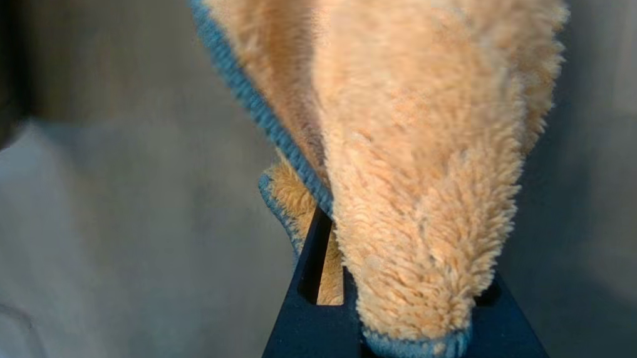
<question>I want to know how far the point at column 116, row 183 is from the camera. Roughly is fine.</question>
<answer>255 millimeters</answer>
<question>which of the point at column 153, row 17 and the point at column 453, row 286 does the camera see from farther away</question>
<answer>the point at column 153, row 17</answer>
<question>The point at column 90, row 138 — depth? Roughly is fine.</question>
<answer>250 millimeters</answer>
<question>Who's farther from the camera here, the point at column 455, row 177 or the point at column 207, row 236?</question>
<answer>the point at column 207, row 236</answer>
